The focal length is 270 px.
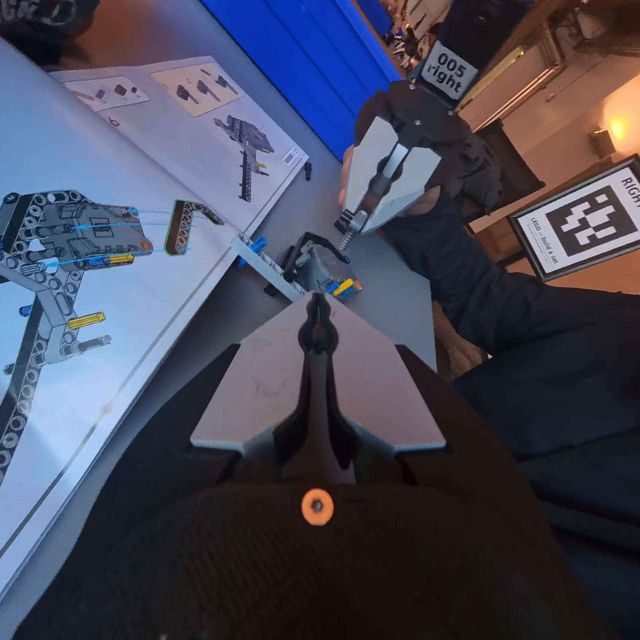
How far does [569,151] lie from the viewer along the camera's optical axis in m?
4.270

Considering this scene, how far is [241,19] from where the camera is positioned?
297 millimetres

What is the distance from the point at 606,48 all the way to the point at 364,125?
21.906ft

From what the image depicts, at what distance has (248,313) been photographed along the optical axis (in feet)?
0.554

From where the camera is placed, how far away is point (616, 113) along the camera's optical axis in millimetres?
3845

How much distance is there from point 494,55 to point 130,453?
303mm

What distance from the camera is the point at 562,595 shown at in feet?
0.140

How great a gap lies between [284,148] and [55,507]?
31.7 cm

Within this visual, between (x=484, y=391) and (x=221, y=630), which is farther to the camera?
(x=484, y=391)

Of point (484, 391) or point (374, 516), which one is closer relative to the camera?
point (374, 516)

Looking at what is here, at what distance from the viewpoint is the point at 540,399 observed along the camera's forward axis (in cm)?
28.0

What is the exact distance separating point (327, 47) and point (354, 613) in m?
0.421

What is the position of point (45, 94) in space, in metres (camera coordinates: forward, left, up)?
(0.114, 0.117, 0.096)

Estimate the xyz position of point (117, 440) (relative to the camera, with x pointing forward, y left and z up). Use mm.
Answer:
(104, 79, -47)

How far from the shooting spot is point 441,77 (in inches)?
8.72

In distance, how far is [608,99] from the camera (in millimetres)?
3843

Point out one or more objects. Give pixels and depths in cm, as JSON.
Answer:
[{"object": "spring shock absorber", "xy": [347, 237], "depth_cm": 20.0}, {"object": "assembly", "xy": [311, 266], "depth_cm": 17.1}]

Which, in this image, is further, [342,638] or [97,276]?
[97,276]
